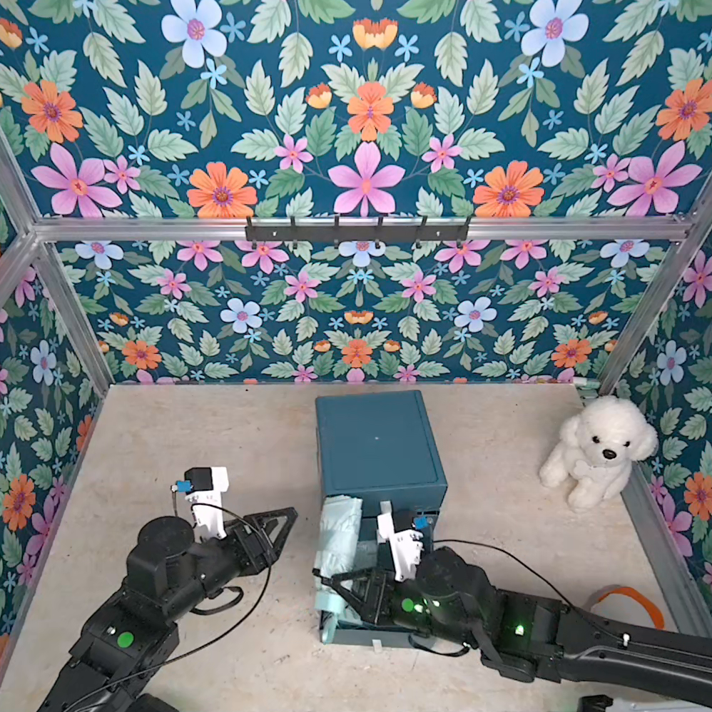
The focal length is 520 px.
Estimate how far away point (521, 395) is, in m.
1.23
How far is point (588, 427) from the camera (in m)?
0.92
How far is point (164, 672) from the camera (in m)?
0.84
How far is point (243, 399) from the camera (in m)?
1.20
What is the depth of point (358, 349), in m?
1.19
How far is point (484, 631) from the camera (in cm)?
54.9
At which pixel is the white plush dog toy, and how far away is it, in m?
(599, 447), 0.906 m
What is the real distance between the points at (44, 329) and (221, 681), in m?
0.74
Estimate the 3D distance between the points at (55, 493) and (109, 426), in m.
0.18
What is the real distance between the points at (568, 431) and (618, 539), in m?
0.23
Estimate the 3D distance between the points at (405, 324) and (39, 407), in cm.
76.8
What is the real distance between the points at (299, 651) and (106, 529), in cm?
44.2
